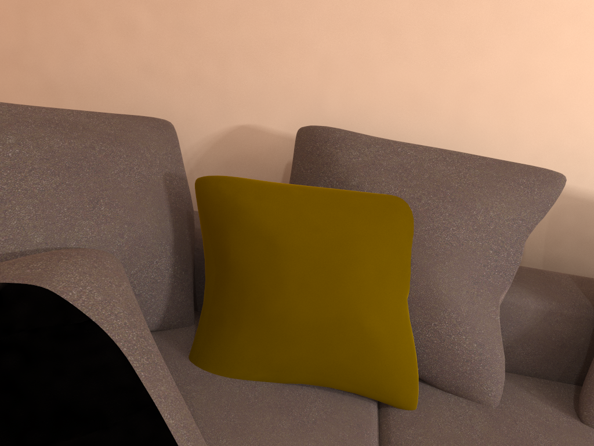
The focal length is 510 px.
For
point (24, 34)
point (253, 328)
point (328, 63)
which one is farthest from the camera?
point (24, 34)

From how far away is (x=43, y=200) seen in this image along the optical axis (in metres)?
1.11

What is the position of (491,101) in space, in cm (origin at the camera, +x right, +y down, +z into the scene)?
(63, -39, 166)

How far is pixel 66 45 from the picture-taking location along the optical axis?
5.88ft

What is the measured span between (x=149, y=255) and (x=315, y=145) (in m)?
0.57

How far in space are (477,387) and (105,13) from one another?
5.33ft

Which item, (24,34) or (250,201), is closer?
(250,201)

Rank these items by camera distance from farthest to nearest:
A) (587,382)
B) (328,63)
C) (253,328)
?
1. (328,63)
2. (587,382)
3. (253,328)

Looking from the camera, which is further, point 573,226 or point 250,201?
point 573,226

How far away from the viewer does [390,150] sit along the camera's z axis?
4.73ft

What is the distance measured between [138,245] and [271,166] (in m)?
0.71

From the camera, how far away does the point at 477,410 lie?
1232 mm

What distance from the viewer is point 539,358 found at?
143cm

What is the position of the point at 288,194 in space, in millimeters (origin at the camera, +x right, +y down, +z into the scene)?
(-21, -69, 1257)

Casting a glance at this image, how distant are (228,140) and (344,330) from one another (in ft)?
3.02

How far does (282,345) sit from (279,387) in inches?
4.2

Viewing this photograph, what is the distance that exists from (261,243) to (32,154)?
1.78 feet

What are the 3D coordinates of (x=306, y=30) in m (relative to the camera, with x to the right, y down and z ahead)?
(0.03, -0.62, 1.67)

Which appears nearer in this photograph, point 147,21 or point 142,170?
point 142,170

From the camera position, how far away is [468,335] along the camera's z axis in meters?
1.25

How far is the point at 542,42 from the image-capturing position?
158 cm

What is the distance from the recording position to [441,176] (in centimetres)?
137

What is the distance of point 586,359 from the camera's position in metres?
1.41
